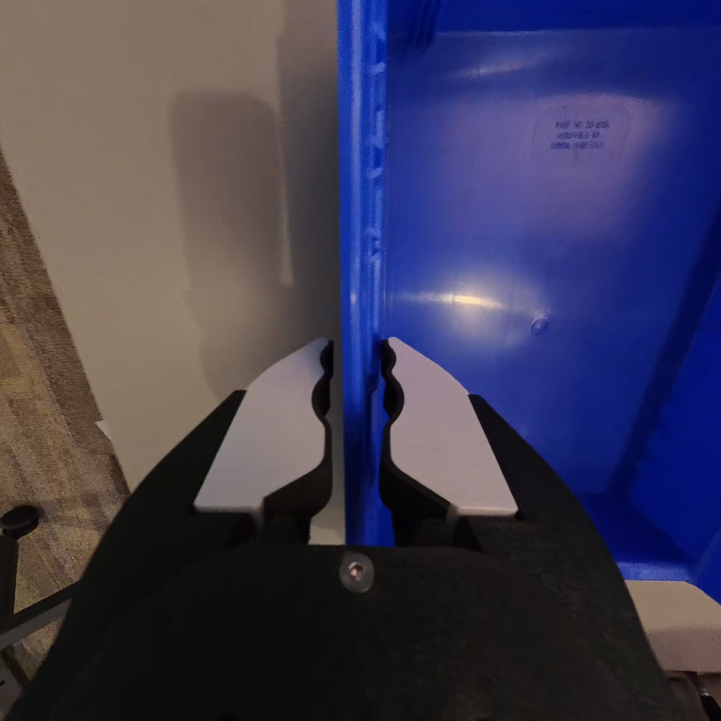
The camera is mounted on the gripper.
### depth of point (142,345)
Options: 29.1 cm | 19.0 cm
19.0 cm

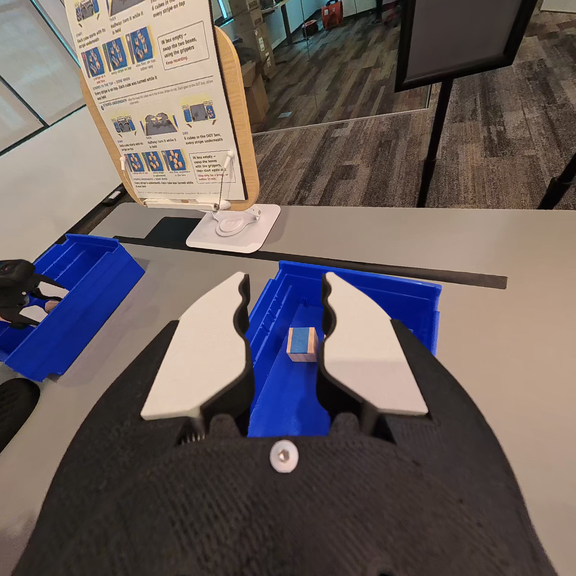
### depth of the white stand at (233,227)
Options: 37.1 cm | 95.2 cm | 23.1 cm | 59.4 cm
59.4 cm

